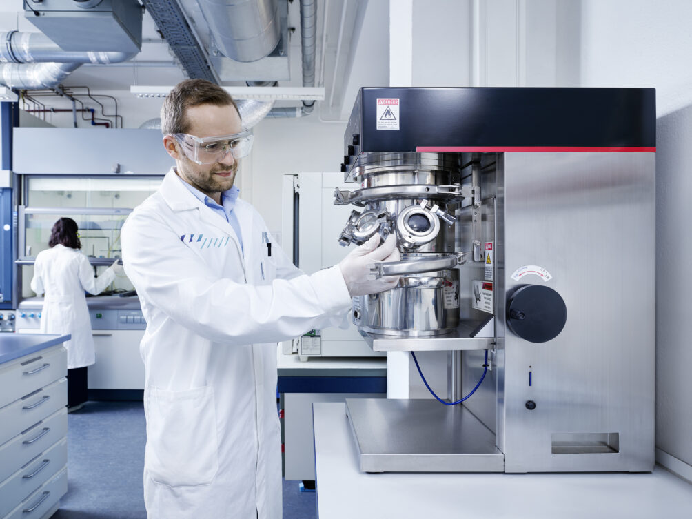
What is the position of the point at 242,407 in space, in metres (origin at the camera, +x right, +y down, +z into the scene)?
(-0.26, 0.37, 1.11)

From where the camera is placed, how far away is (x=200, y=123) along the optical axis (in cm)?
105

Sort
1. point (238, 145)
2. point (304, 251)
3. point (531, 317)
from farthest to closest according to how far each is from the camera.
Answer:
point (304, 251) → point (238, 145) → point (531, 317)

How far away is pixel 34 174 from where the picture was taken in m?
3.79

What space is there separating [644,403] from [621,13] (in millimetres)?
890

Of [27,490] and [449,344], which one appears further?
[27,490]

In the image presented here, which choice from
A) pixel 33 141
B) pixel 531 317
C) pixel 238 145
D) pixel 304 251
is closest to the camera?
pixel 531 317

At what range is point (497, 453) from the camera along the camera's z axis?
0.87 m

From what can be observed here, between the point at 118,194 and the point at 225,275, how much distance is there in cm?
341

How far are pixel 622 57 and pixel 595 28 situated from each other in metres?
0.15

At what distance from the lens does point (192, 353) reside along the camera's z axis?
105cm

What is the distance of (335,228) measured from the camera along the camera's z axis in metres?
1.93

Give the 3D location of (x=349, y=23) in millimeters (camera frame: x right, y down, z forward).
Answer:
(23, -1732, 3273)

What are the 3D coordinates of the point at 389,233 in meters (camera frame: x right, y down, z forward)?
(0.09, -0.05, 0.94)

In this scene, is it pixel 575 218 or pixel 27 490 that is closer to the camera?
pixel 575 218

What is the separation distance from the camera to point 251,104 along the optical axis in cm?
377

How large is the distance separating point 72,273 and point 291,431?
2429 mm

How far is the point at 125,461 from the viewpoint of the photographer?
273 cm

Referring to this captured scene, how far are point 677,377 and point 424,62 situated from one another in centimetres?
97

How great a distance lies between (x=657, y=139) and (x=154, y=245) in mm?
1117

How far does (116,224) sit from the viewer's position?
3.92 meters

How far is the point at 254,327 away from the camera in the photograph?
0.85 meters
